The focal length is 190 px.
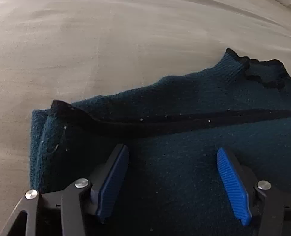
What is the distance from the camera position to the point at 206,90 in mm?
162

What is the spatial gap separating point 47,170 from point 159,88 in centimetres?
10.7

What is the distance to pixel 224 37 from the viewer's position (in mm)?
266

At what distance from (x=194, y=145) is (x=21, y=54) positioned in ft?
0.65

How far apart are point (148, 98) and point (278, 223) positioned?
12.2 cm

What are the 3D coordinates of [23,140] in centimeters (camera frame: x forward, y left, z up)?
(11.4, 9.1, -1.9)

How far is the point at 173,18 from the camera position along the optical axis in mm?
271

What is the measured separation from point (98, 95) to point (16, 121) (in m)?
0.08

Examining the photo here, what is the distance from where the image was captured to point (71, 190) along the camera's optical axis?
7.3 centimetres

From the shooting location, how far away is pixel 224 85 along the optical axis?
16.9 centimetres

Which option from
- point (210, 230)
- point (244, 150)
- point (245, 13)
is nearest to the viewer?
point (210, 230)

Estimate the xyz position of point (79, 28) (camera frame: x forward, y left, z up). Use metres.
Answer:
(0.208, 0.090, 0.113)

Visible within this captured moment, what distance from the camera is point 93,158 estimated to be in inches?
4.42

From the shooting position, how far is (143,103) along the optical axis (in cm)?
14.2

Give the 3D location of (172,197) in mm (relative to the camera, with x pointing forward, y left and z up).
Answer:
(104, -15, -49)

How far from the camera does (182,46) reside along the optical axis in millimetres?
220

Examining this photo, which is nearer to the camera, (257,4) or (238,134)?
(238,134)

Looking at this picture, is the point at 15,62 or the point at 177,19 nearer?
the point at 15,62

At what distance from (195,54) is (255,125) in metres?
0.12

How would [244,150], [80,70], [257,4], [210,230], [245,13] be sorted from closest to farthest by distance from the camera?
[210,230] < [244,150] < [80,70] < [245,13] < [257,4]

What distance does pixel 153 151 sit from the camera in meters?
0.12

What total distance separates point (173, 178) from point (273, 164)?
84 mm

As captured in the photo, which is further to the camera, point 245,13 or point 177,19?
point 245,13
